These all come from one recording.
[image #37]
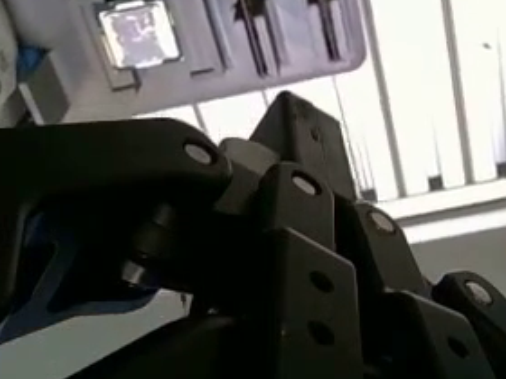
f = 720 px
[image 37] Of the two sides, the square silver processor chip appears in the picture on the left.
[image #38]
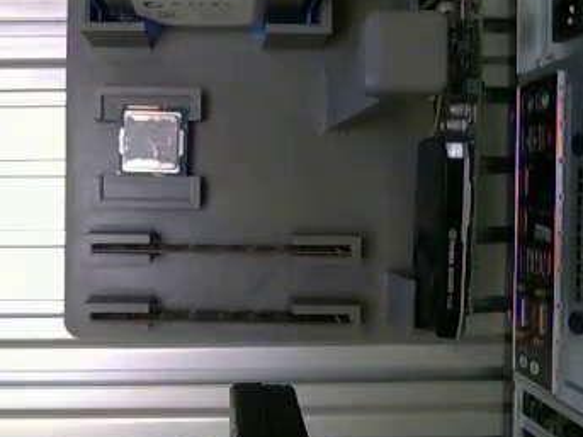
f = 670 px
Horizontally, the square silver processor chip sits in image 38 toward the left.
